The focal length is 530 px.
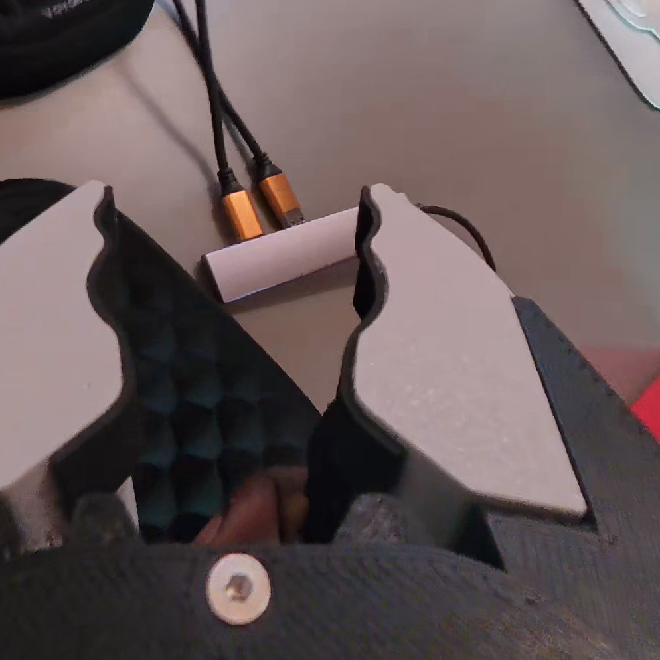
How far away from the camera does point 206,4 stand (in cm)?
23.3

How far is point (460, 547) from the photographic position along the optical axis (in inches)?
2.94

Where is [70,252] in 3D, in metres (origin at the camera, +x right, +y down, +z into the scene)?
(-0.048, -0.014, 0.092)

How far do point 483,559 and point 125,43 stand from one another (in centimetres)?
22.3

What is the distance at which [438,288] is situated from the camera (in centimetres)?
9.8

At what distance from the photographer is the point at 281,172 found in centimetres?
23.4

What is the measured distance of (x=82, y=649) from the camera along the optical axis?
50 mm

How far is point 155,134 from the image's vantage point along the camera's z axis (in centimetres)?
20.6

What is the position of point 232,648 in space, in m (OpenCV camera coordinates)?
(-0.009, 0.026, 0.052)

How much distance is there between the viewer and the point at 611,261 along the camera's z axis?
385 mm

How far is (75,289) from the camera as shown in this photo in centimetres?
8.5

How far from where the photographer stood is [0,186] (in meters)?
0.16

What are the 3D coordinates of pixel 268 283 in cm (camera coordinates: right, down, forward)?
(-2.6, -2.1, 21.6)
